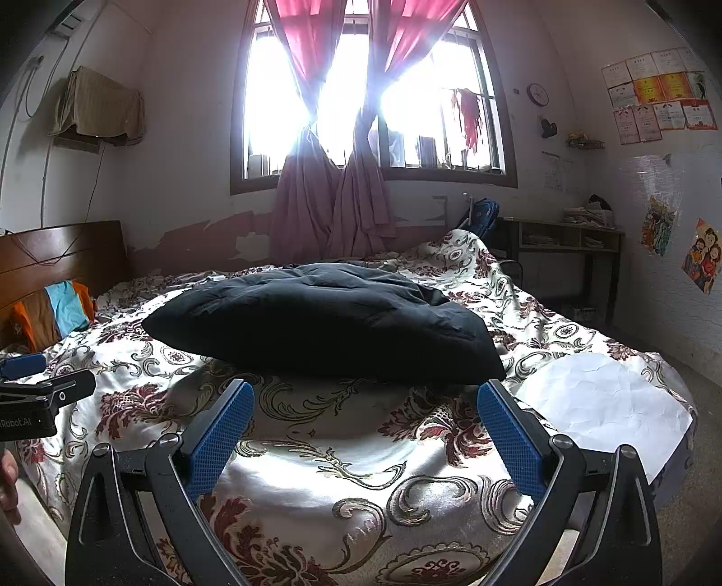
Out of pixel (x=196, y=275) and pixel (x=334, y=410), closest to the camera is pixel (x=334, y=410).
Of the two, pixel (x=413, y=419) and the curtains seen at (x=334, y=199), the farther is the curtains seen at (x=334, y=199).
Between pixel (x=360, y=283) and the curtains seen at (x=334, y=199), the distance is 1174 mm.
The camera is separated from pixel (x=362, y=212) by 1432 mm.
